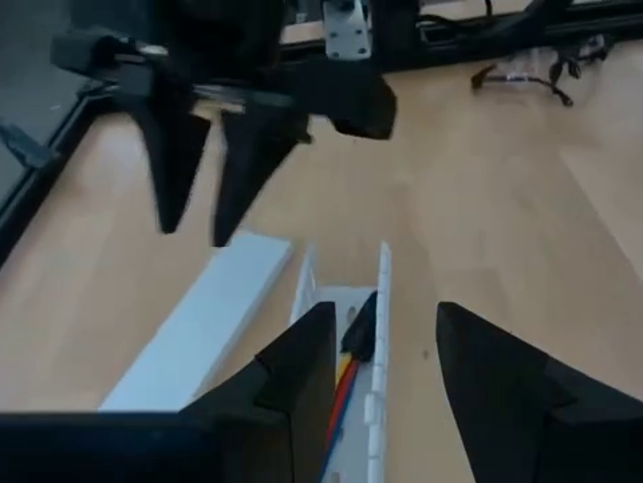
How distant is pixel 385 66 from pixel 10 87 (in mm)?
2633

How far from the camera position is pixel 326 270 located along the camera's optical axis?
31.0 cm

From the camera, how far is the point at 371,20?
48.0 cm

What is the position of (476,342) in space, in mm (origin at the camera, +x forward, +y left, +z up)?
(80, -29, -19)

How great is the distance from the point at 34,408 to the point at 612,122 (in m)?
0.493

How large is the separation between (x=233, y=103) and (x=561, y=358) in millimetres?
225

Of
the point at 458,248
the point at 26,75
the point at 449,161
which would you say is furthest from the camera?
the point at 26,75

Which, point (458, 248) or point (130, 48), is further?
point (458, 248)

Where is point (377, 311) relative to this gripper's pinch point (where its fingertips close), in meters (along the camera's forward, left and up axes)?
(0.154, -0.016, -0.023)

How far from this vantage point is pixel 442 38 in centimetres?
47.3

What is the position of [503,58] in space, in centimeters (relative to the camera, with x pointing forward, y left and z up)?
(45.0, -19.4, 19.5)

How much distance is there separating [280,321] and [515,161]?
235 millimetres

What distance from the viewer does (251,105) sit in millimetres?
209

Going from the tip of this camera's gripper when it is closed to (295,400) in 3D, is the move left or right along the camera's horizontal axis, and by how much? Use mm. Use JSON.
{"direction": "left", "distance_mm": 22}

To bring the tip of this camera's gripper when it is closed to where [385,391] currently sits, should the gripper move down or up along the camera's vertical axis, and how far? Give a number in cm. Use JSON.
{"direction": "down", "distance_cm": 6.4}

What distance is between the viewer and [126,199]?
40.2 cm

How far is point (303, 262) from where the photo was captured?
316mm

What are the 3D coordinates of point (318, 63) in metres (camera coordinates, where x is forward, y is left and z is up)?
(0.193, 0.001, 0.079)

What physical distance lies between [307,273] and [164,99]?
0.462ft

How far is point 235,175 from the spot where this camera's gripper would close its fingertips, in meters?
0.140

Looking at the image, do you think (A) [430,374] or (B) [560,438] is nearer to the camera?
(B) [560,438]

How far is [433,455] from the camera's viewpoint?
0.215 m

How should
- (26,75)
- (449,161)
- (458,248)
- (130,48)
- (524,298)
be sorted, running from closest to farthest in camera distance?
(130,48) < (524,298) < (458,248) < (449,161) < (26,75)

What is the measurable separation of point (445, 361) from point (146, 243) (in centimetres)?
31.2

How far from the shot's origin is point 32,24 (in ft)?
10.063

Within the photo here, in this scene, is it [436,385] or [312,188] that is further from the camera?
[312,188]

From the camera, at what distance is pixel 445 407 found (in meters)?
0.230
